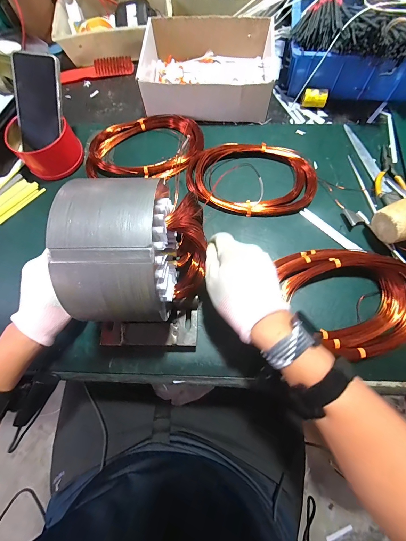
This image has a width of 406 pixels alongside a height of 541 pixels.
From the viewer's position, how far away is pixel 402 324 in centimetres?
34.7

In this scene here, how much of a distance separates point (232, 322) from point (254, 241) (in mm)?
196

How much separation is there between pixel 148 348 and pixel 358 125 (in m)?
0.567

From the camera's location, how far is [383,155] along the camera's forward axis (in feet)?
1.507

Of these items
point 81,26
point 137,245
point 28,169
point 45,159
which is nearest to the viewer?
point 137,245

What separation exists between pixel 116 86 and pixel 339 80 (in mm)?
458

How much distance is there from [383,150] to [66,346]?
2.092 ft

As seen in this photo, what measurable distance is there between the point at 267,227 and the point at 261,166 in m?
0.121

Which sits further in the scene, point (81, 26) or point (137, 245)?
point (81, 26)

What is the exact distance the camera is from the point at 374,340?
0.343 m

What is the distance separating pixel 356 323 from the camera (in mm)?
369

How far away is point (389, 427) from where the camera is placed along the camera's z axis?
0.738 feet

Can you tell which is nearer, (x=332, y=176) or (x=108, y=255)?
(x=108, y=255)

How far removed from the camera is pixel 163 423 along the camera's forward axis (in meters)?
0.449

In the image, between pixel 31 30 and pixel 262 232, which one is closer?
pixel 262 232

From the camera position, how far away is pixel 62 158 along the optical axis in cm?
45.7

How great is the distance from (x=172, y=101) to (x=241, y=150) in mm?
161

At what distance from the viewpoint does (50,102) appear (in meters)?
0.424

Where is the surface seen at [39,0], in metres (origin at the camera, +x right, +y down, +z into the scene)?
(-0.357, -0.591, 0.553)

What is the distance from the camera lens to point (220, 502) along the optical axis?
0.292m

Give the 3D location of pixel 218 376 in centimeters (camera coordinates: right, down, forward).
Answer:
(2.3, 15.2, 36.0)

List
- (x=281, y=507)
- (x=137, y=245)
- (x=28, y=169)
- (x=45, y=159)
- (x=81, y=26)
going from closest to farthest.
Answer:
(x=137, y=245)
(x=281, y=507)
(x=45, y=159)
(x=28, y=169)
(x=81, y=26)

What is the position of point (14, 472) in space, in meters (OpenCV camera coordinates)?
(-0.738, 0.789, 0.988)
